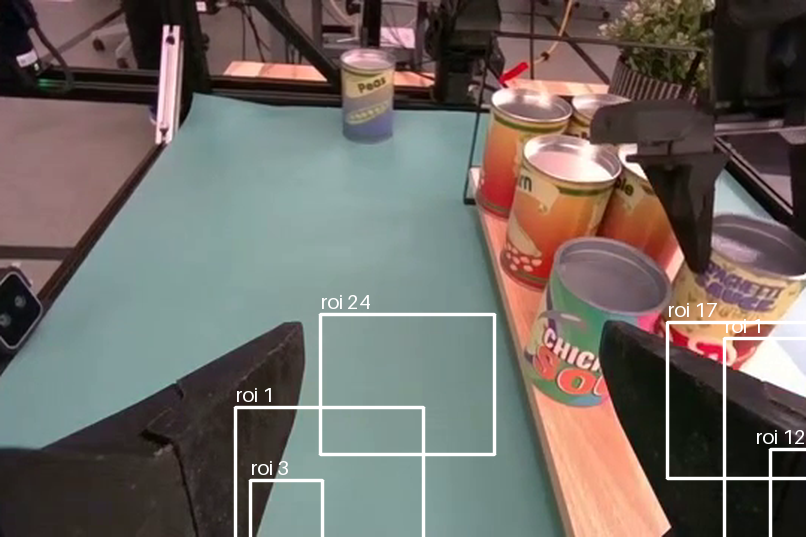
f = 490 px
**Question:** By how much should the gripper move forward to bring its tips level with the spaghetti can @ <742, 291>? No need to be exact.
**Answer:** 0.14 m

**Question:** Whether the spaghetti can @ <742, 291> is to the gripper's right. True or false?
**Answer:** true

